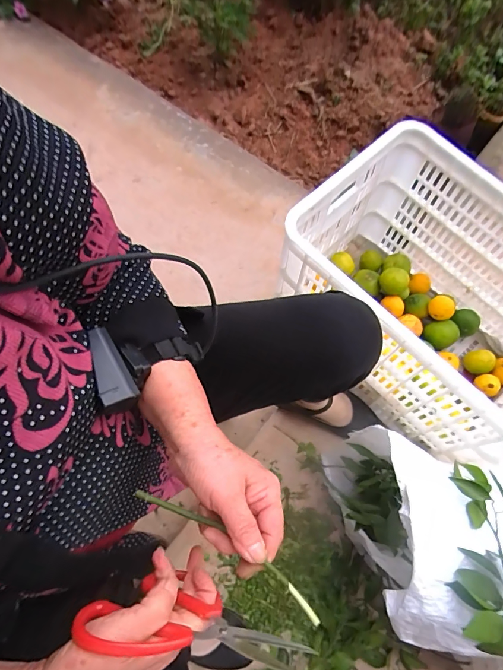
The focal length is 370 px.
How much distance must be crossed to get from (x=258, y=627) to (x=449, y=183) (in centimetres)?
89.3

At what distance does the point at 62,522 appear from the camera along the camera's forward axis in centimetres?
28.8

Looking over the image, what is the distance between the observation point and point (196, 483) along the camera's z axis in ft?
0.91

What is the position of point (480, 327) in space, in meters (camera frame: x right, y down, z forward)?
(0.540, -0.005, 0.832)

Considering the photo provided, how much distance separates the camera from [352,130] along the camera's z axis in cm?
123.2

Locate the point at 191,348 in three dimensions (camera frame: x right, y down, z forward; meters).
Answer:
(-0.056, 0.020, 0.368)

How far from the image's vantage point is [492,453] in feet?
1.82

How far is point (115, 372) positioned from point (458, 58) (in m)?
1.64

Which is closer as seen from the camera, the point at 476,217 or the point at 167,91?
the point at 476,217

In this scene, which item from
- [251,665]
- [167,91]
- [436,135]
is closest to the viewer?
[251,665]

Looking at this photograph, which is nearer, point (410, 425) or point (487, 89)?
point (410, 425)

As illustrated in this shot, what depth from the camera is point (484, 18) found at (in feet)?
5.26

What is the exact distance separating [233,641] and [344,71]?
1.49 meters

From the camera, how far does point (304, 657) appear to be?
22.81 inches

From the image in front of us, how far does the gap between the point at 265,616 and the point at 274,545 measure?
50.2 cm

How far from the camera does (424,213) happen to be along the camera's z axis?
78.4 cm

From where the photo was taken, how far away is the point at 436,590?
38.5 centimetres

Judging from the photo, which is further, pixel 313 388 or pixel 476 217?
pixel 476 217

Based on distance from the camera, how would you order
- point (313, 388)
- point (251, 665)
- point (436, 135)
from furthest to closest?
point (436, 135) > point (251, 665) > point (313, 388)

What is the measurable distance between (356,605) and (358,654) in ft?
0.26

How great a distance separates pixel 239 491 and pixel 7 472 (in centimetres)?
15.3

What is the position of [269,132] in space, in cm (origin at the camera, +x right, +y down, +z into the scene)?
(6.8, -58.5, 121.2)

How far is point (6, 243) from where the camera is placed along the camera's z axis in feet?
0.66
